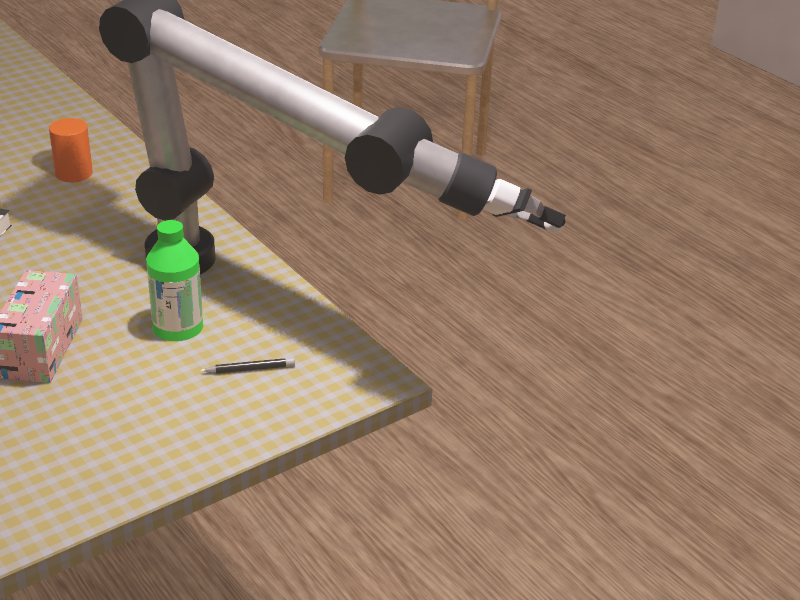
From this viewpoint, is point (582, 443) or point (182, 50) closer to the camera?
point (182, 50)

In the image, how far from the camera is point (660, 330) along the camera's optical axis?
3166mm

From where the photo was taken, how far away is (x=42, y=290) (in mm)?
1548

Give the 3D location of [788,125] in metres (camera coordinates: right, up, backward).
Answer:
(1.232, 0.553, -4.107)

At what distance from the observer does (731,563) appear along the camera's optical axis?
99.65 inches

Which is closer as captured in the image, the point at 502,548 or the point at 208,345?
the point at 208,345

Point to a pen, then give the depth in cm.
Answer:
(251, 365), 153.9 cm

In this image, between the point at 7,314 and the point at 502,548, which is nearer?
the point at 7,314

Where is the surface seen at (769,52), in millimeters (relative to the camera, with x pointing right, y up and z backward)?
(1255, 840, -4396)

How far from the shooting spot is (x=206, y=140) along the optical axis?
12.792ft

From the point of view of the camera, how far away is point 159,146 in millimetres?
1611

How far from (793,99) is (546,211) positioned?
123.14 inches

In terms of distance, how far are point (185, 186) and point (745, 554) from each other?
147.3 cm

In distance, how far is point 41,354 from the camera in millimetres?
1490

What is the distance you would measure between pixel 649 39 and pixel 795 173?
3.297 feet

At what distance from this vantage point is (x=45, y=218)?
1.814 m

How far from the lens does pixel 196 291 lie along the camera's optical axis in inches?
61.71

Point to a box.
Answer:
[38, 325]

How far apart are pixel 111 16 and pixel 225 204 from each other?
2078 mm
